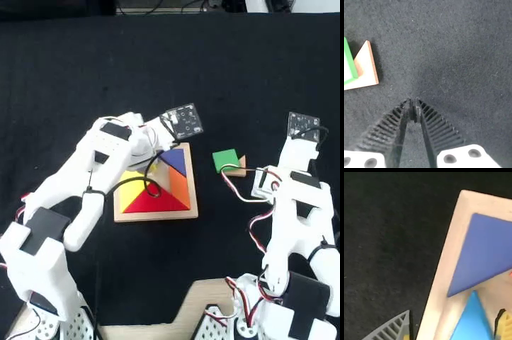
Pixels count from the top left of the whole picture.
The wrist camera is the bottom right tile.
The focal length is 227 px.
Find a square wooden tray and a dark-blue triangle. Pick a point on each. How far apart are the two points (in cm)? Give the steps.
Square wooden tray: at (445, 271), depth ≈ 13.0 cm
Dark-blue triangle: at (494, 248), depth ≈ 11.7 cm
Gap in the image plane ≈ 2.6 cm
Depth gap = 13.0 − 11.7 = 1.3 cm
Distance = √(gap in the image plane² + depth gap²) = √(2.6² + 1.3²) = 2.9 cm
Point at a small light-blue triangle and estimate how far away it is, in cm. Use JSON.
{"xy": [469, 331], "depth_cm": 12.7}
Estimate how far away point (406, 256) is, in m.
0.140
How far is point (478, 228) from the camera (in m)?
0.119
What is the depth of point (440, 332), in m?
0.137
